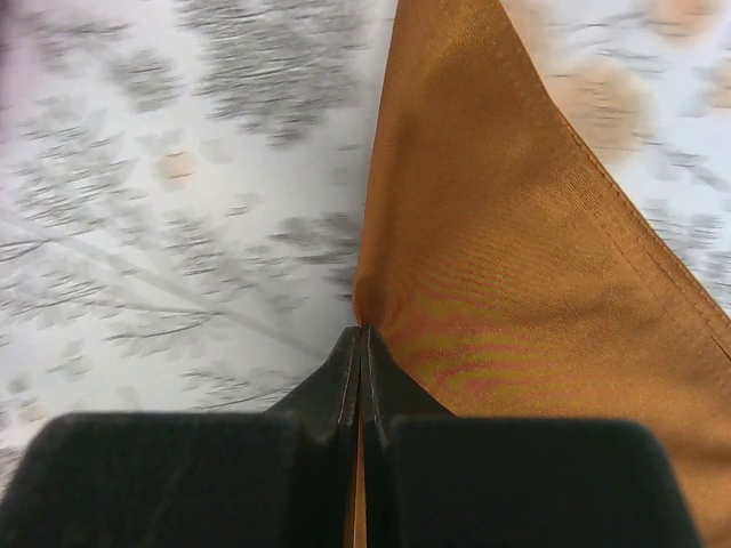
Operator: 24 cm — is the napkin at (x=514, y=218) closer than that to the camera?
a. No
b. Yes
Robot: b. Yes
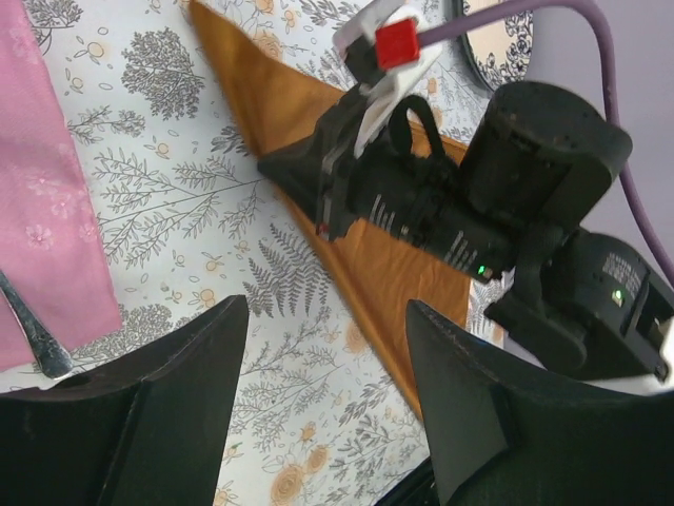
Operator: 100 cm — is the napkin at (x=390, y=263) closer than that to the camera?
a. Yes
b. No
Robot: a. Yes
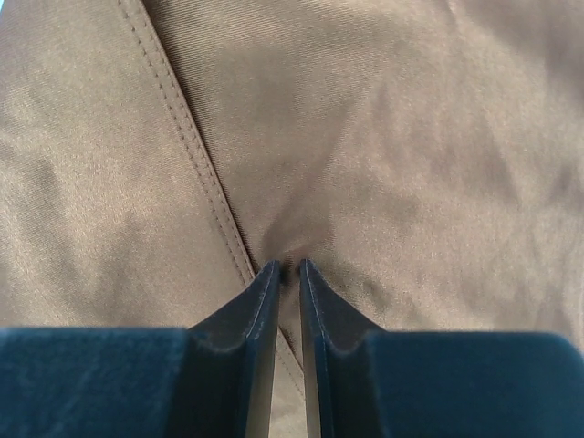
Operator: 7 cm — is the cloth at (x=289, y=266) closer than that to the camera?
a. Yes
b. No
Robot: b. No
